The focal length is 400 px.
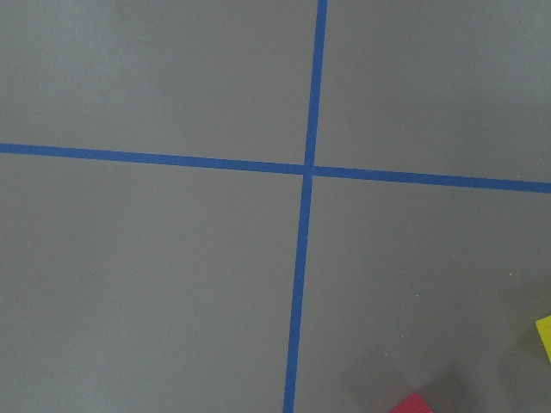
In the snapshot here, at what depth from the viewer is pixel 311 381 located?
372mm

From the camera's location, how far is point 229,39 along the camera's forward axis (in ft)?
1.315

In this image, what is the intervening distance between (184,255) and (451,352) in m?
0.265

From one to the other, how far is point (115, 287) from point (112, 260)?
2.7cm

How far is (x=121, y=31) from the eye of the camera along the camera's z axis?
1.344 feet

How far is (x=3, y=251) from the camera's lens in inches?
15.63

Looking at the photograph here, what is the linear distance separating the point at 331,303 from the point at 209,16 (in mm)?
309

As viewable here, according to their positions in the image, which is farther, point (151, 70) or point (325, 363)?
point (151, 70)

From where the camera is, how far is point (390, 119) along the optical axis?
38.6cm

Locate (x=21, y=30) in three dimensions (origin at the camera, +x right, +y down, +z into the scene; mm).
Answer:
(-265, -186, 415)

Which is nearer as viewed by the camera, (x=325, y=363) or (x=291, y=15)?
(x=325, y=363)

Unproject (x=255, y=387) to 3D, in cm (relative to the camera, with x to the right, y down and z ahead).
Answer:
(-1.9, 16.8, 37.3)

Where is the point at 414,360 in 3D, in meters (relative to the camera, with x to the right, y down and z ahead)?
(0.128, 0.140, 0.368)

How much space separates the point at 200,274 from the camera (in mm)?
384

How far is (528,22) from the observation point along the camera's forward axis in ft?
1.277

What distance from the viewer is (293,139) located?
1.275 feet

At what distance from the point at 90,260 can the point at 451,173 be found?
0.359 metres

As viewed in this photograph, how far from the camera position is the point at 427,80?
388 millimetres

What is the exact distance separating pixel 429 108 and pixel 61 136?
365mm

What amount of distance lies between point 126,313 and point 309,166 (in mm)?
227
